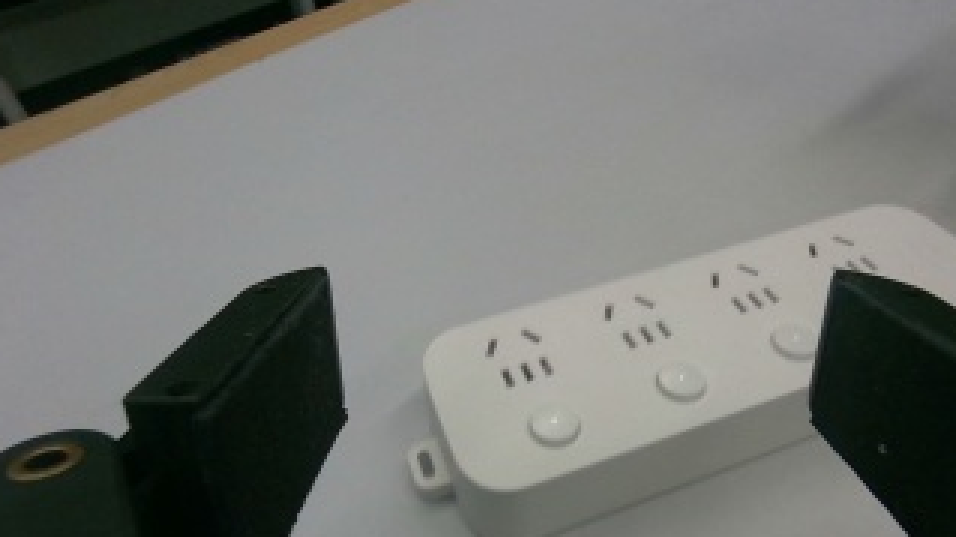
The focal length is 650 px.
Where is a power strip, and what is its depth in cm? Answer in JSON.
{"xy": [615, 391], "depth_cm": 20.0}
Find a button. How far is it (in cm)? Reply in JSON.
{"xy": [681, 382], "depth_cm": 20.0}
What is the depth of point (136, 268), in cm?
30.4
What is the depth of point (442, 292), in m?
0.282
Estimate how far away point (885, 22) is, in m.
0.467
